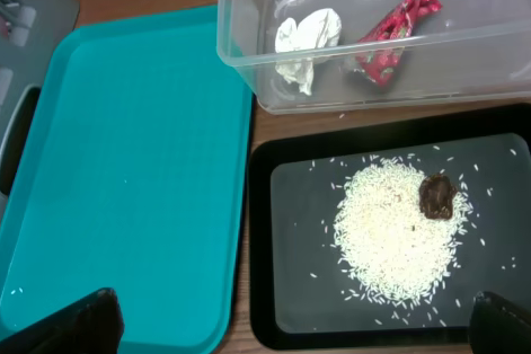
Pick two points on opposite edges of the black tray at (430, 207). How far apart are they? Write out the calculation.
Actual size ≈ 19.0 cm
Endpoints: (427, 119), (435, 342)
Apparent size = √((435 − 427)² + (342 − 119)²) = 223 px
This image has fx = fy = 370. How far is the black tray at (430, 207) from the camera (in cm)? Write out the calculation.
Depth = focal length × actual size ÷ apparent size = 370 × 19.0 ÷ 223 = 31.5 cm
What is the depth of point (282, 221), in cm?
36.5
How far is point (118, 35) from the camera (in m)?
0.510
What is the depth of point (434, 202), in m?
0.316
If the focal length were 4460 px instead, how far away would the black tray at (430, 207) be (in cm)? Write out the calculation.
Depth = focal length × actual size ÷ apparent size = 4460 × 19.0 ÷ 223 = 380.0 cm
